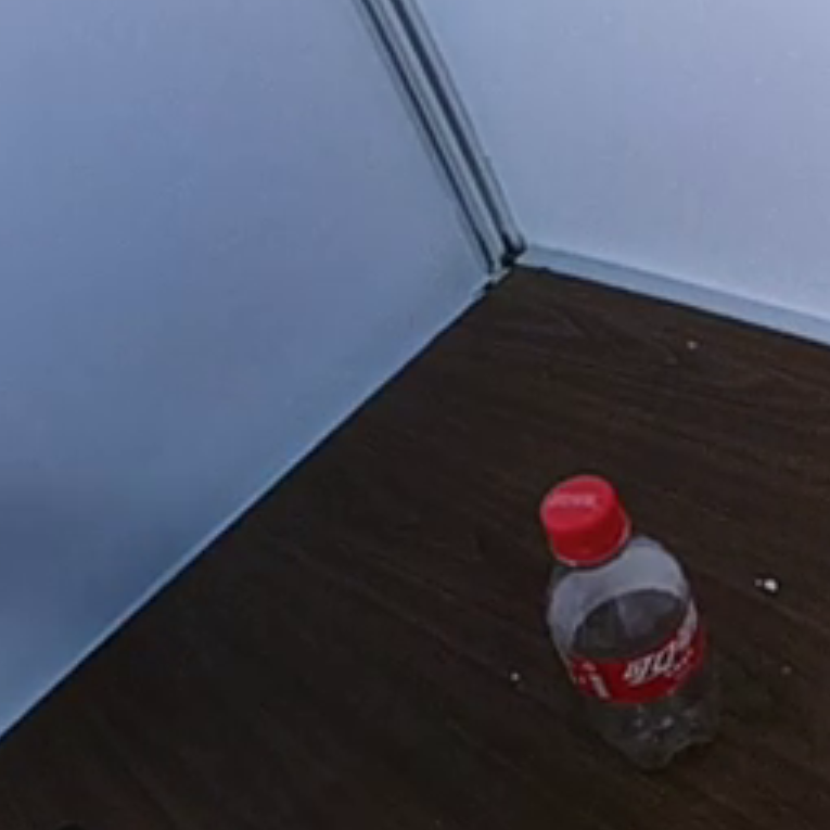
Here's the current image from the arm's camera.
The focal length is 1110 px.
Question: Should the robot plan a wider path for the bottle at pixel (620, 607) than for the red cap at pixel (584, 515)?
Answer: yes

Question: If the ratio of the length of the red cap at pixel (584, 515) to the length of the bottle at pixel (620, 607) were reported as less than 1, would that be an error?
Answer: no

Question: Does hugging the right side of the frame give more or less clearance from the bottle at pixel (620, 607) than hugging the left side?
Answer: less

